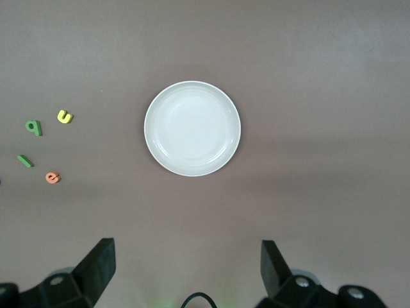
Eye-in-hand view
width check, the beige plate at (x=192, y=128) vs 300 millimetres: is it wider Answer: No.
